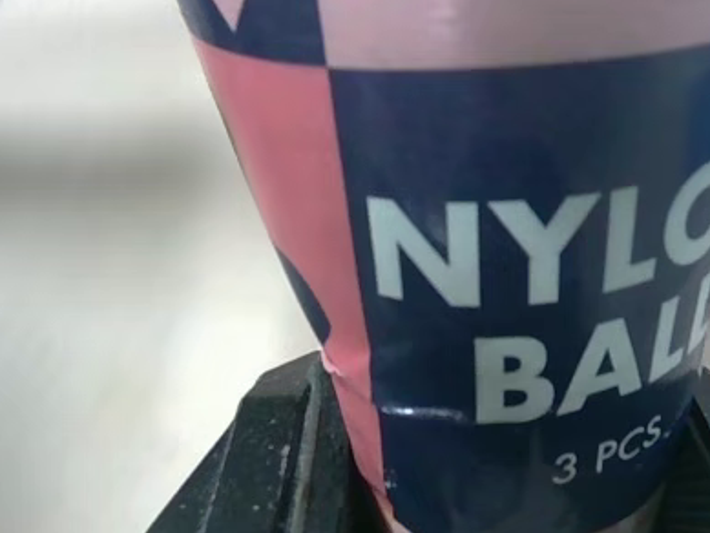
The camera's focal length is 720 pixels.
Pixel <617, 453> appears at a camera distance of 58 mm.
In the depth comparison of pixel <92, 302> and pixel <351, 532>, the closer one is pixel <351, 532>.
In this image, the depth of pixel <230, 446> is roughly 65 mm.
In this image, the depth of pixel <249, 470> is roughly 62 mm.
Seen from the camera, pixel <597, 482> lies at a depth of 58 mm.
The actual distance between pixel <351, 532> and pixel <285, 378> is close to 17 mm.
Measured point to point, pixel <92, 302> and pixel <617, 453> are 175 mm apart.
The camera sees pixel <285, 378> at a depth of 73 mm.
